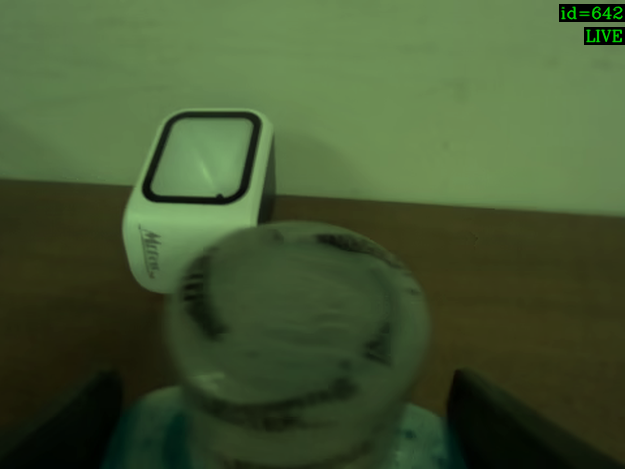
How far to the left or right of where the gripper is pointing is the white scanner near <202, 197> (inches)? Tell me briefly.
About 2.1 inches left, I think.
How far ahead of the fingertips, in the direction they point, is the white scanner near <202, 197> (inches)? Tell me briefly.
7.2 inches forward.
